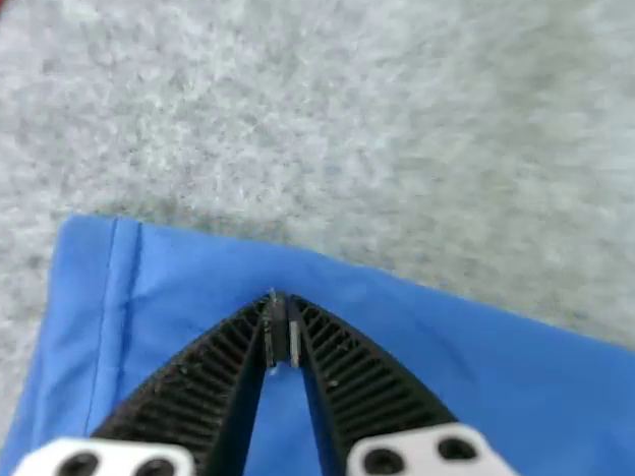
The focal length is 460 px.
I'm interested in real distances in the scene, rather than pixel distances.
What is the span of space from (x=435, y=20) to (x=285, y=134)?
55 millimetres

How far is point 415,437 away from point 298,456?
0.232 ft

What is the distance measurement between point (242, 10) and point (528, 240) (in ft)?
0.361

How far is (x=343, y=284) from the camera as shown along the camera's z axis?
5.39 inches

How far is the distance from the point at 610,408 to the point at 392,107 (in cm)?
11.7

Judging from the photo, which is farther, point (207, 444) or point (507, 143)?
point (507, 143)

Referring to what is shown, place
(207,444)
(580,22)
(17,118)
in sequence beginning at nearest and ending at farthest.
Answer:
(207,444) < (17,118) < (580,22)

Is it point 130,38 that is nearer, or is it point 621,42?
point 130,38

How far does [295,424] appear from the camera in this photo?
0.135 m

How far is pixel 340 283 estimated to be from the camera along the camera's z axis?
13.7 centimetres

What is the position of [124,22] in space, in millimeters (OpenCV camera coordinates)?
(-51, -57, 122)

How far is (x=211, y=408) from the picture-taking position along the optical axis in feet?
0.286

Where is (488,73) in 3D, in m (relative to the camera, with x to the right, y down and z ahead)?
(0.052, -0.049, 0.141)

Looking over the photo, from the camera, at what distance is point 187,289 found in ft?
0.414

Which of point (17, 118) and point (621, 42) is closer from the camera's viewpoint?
point (17, 118)

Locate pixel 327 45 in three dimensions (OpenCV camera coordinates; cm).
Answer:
(0.3, -5.5, 13.1)

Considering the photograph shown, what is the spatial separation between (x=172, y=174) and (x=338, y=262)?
0.054m

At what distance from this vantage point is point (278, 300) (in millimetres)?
127

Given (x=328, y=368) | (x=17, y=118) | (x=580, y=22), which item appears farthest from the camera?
(x=580, y=22)

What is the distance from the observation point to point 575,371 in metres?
0.146

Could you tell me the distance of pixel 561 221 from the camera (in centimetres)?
15.0

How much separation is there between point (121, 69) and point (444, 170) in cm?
9.6

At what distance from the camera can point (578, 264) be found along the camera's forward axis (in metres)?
0.152
